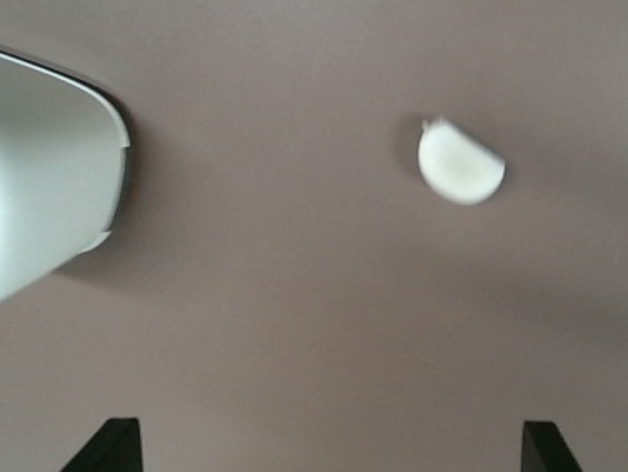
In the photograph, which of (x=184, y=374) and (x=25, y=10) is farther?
(x=184, y=374)

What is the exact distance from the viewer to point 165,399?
0.574 m

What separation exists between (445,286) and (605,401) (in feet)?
0.540

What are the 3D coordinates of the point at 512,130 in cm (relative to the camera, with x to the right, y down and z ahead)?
(14.5, -7.7, 46.0)

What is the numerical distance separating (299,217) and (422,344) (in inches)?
5.63

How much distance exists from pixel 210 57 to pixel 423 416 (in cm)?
33.4

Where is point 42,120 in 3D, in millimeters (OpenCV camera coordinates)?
(-169, -72, 417)

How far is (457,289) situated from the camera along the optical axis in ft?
1.647

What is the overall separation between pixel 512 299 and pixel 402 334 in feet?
0.302

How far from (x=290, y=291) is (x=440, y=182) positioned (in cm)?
15.6

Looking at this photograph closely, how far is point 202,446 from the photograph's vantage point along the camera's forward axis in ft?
1.911

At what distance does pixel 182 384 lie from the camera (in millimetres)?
567

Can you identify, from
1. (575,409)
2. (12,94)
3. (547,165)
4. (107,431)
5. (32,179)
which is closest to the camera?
(107,431)

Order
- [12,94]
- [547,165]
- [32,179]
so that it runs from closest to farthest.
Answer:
[32,179], [12,94], [547,165]

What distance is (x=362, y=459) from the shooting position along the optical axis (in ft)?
1.842

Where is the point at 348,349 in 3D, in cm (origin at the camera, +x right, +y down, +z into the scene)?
(3.0, 9.2, 53.2)

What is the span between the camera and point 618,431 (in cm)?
51.6

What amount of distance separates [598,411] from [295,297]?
26.5cm

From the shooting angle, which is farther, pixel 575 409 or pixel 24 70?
pixel 575 409

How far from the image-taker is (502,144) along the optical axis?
464mm

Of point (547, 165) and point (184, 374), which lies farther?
point (184, 374)

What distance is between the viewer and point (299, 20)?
46.1cm

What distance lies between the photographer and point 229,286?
532 millimetres
